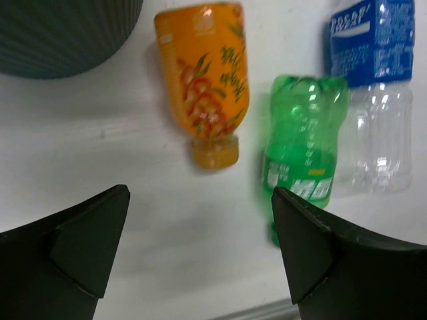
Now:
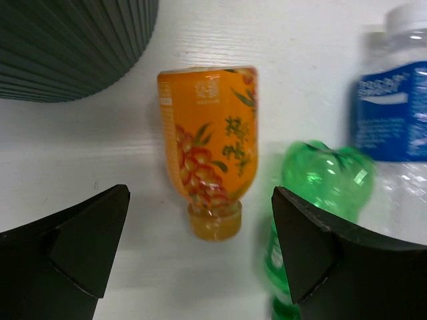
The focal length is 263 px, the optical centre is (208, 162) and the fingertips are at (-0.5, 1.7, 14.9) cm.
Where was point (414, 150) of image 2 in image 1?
[380, 72]
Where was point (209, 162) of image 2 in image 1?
[210, 90]
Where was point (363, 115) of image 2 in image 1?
[335, 49]
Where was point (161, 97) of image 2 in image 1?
[160, 37]
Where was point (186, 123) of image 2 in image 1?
[186, 56]
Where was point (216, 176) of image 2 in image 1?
[217, 102]
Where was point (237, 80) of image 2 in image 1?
[228, 13]
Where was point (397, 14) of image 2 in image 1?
out of view
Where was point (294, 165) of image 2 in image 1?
[280, 96]
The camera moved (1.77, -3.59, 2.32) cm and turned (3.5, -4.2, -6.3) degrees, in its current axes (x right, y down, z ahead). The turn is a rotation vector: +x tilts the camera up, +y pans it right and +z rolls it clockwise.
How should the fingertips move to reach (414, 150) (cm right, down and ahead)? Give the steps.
In image 1: (380, 72)
Lens distortion: small
With the camera's turn undone = (380, 72) rotated by (-3.5, 4.2, 6.3) degrees = (414, 106)
Disparity in y = 106 - 150 = -44 px
Pixels from centre = 106 - 162 = -56 px
Depth = (focal length * move down - pixels from centre * move ahead) / disparity = (263 * (-3.59) - (-56) * 2.32) / (-44) = (-944.17 - (-129.92)) / (-44) = -814.25 / (-44) = 18.5 cm
Right of the camera ~ 14.7 cm
Down from the camera ~ -0.9 cm
From the fingertips = (right, down, depth) - fingertips = (14.7, -0.9, 18.5) - (-0.5, 1.7, 14.9) = (15.2, -2.6, 3.6) cm
Between the fingers? no
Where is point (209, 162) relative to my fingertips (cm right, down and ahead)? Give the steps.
In image 1: (210, 90)
Lens distortion: small
With the camera's turn undone = (210, 90) rotated by (-3.5, 4.2, 6.3) degrees = (236, 108)
Disparity in y = 108 - 162 = -54 px
Pixels from centre = 108 - 162 = -54 px
Depth = (focal length * move down - pixels from centre * move ahead) / disparity = (263 * (-3.59) - (-54) * 2.32) / (-54) = (-944.17 - (-125.28)) / (-54) = -818.89 / (-54) = 15.2 cm
Right of the camera = (x - centre x) * depth / focal length = (209 - 208) * 15.2 / 263 = 0.1 cm
Down from the camera = (y - centre y) * depth / focal length = (162 - 162) * 15.2 / 263 = 0.0 cm
From the fingertips = (right, down, depth) - fingertips = (0.1, 0.0, 15.2) - (-0.5, 1.7, 14.9) = (0.6, -1.7, 0.3) cm
Between the fingers? maybe
